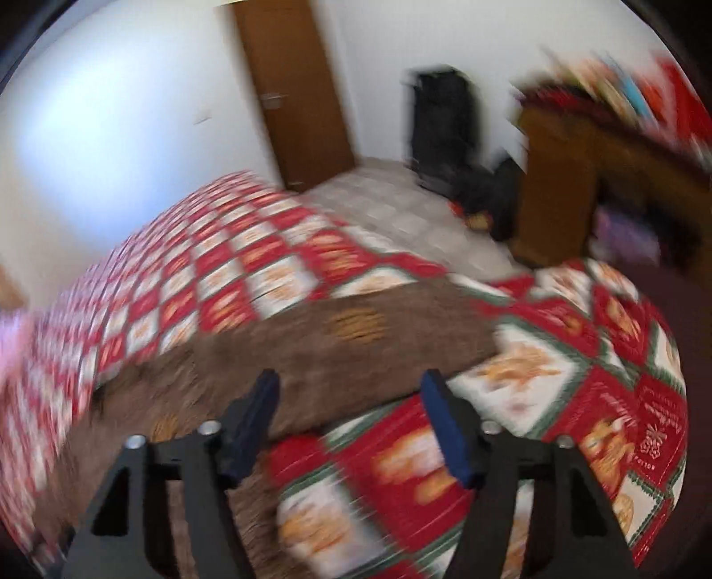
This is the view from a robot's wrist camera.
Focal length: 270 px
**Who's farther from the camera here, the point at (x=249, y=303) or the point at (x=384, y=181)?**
The point at (x=384, y=181).

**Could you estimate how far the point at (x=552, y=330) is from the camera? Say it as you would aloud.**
Twenty centimetres.

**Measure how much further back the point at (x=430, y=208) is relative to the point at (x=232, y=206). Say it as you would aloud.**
Eighty-nine centimetres.

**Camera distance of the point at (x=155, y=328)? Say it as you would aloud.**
Forty centimetres.

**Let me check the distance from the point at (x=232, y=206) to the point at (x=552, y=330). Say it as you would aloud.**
Eighty-one centimetres.

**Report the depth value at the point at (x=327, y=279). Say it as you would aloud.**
Thirty-eight centimetres.

